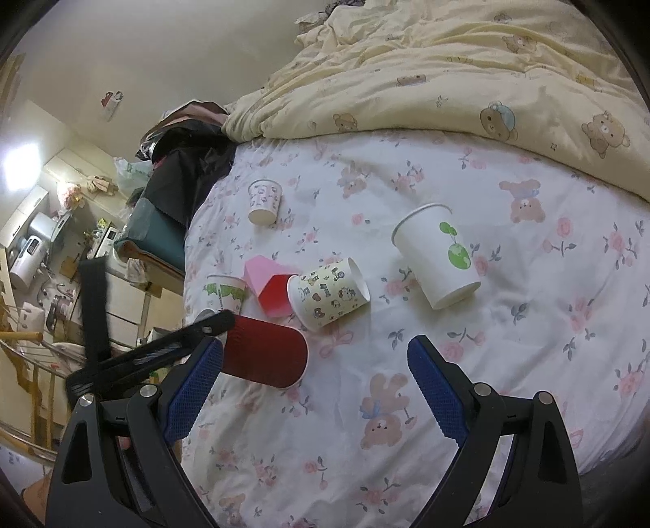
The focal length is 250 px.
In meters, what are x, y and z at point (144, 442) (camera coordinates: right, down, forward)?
(-0.047, 0.048, 0.044)

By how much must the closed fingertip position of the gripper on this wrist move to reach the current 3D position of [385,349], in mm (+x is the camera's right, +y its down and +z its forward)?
(71, 45, 112)

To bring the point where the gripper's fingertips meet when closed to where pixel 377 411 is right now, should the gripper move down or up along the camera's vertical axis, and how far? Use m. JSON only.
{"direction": "down", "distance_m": 0.101}

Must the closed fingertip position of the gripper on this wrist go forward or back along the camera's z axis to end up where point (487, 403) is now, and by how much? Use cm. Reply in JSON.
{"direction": "back", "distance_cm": 6.9}

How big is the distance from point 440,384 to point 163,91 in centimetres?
181.4

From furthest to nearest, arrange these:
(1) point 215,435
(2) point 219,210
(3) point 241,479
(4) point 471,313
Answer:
(2) point 219,210 → (1) point 215,435 → (3) point 241,479 → (4) point 471,313

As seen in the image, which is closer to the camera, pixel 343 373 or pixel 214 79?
pixel 343 373

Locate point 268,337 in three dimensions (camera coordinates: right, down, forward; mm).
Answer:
(-51, 74, 263)

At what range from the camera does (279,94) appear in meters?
0.618

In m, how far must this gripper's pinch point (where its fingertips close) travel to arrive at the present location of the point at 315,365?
0.171

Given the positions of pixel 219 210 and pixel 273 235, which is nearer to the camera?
pixel 273 235

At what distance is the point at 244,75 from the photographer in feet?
3.679

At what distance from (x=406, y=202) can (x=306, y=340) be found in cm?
21.9

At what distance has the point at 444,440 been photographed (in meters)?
0.156

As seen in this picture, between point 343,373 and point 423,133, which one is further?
point 423,133

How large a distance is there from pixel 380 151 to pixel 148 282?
1.178 metres

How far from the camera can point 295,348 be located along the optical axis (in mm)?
283

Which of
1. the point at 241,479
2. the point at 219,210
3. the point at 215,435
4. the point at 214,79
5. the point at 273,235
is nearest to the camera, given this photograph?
the point at 241,479

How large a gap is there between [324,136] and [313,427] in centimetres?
54.0

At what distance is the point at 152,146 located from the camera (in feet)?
3.193

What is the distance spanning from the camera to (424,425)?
0.174 m

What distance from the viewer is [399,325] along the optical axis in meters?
0.244

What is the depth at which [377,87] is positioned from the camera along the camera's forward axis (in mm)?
339

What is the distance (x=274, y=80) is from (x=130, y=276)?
1.140m

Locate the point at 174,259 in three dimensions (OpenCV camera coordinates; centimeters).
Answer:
(-39.3, -3.0, 62.1)

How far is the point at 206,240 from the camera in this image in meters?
0.595

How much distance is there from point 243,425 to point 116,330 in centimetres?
250.9
